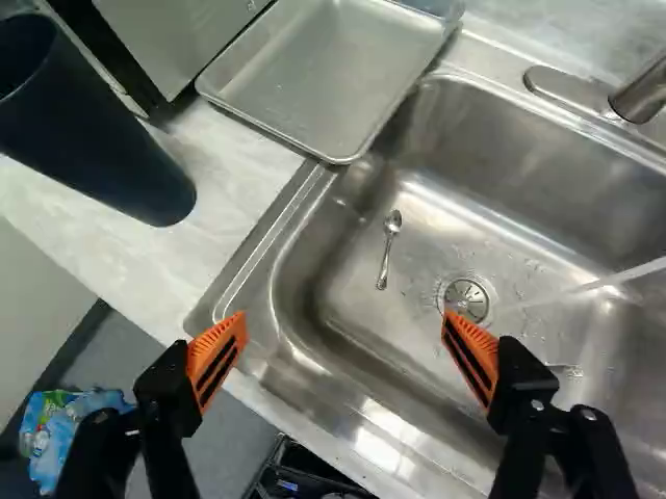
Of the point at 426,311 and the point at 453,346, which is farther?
the point at 426,311

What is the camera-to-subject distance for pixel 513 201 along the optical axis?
0.433 m

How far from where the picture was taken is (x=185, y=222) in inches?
11.24

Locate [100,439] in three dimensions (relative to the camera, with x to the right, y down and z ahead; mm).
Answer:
(-92, 68, 91)

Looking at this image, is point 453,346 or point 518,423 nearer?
point 518,423

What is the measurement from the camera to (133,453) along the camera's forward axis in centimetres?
10.6

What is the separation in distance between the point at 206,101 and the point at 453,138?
14.54 inches

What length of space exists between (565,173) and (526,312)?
0.245m

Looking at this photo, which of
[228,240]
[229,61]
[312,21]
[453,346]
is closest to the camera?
[453,346]

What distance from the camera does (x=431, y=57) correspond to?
307 mm

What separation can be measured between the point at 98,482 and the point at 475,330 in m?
0.179

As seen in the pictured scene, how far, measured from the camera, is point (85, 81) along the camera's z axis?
0.150 meters

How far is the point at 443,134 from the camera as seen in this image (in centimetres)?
40.4

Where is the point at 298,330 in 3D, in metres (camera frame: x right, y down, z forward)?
(-0.049, 0.078, 0.279)

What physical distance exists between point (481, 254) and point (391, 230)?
179 millimetres

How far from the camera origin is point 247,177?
29.8 cm

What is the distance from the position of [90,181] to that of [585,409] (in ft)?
1.111

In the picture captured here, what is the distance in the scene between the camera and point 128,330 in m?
1.051

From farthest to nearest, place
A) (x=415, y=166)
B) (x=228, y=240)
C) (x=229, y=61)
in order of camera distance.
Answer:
(x=415, y=166)
(x=229, y=61)
(x=228, y=240)

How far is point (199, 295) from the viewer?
0.873 feet

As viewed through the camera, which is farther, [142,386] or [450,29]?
[450,29]

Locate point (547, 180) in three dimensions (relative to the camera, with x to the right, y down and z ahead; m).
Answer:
(0.316, -0.123, 0.376)

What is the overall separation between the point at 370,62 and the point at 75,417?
1.455m
